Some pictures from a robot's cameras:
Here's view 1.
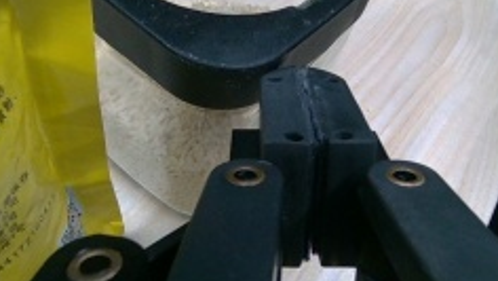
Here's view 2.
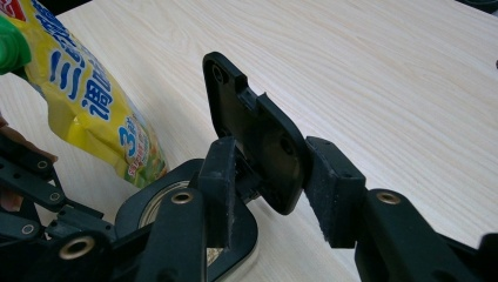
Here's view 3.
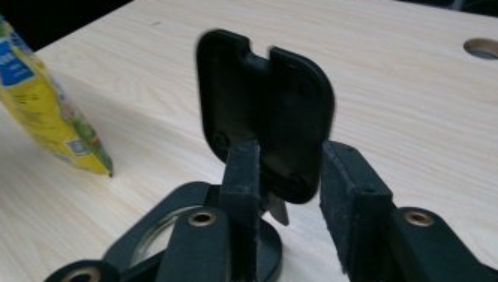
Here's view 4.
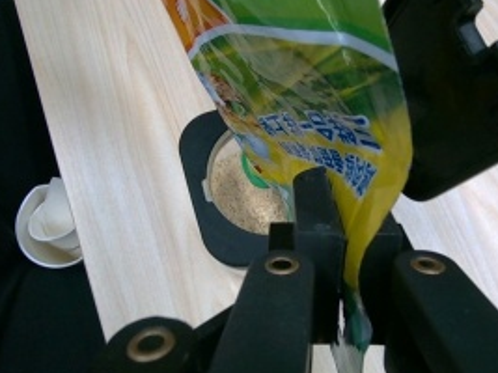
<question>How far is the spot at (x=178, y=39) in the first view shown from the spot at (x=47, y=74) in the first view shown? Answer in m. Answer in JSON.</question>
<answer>{"result_m": 0.027}</answer>
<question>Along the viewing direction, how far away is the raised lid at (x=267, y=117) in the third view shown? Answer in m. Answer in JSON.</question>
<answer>{"result_m": 0.143}</answer>
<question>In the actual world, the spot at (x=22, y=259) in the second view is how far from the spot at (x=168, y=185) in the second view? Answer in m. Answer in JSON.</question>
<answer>{"result_m": 0.086}</answer>
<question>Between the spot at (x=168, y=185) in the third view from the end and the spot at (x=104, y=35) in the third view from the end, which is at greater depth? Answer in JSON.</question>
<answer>{"result": "spot at (x=104, y=35) in the third view from the end"}</answer>
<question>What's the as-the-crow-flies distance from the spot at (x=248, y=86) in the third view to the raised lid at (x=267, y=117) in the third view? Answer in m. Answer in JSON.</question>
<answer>{"result_m": 0.016}</answer>
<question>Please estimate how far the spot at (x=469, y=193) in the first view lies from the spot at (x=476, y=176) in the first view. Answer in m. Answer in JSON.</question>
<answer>{"result_m": 0.010}</answer>
